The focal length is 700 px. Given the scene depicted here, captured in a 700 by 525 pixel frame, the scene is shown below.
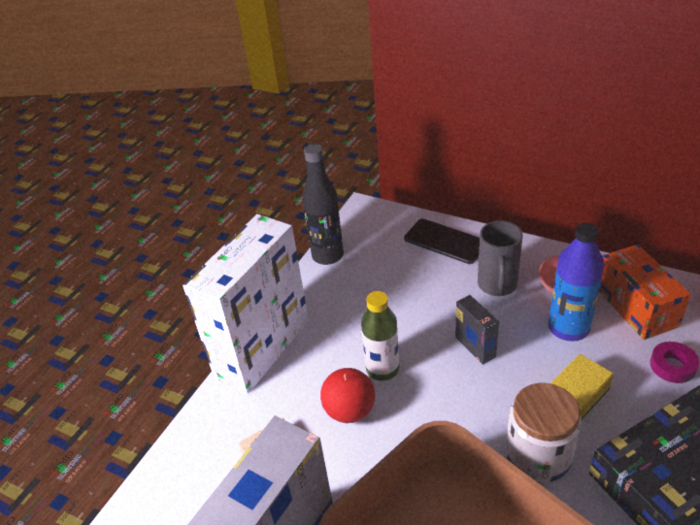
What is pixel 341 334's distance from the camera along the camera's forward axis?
1.156 m

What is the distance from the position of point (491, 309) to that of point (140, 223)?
75.96 inches

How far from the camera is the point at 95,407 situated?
2113mm

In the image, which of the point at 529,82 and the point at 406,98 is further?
the point at 406,98

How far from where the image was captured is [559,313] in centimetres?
108.0

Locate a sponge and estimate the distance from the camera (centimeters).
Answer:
(584, 382), 99.8 centimeters

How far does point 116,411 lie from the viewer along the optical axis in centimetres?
209.2

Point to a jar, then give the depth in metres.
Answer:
[543,431], 0.864 metres

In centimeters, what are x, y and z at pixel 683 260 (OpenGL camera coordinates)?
(64.1, 0.4, -135.1)

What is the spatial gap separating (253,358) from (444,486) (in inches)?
13.26

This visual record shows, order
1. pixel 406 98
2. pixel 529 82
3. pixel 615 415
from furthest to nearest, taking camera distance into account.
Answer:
pixel 406 98, pixel 529 82, pixel 615 415

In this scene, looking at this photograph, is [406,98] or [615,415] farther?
[406,98]

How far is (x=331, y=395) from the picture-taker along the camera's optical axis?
0.987m

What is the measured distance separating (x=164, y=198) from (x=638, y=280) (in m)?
2.178

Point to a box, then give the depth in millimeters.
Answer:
(643, 292), 1067 millimeters

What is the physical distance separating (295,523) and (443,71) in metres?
0.878

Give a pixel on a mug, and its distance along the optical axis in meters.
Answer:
[499,259], 1.121 meters

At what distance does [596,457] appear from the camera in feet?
2.953

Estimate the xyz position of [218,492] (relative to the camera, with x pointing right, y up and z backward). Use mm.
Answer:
(-138, -243, -740)

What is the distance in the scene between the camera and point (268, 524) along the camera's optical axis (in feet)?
2.409

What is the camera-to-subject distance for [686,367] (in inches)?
40.41
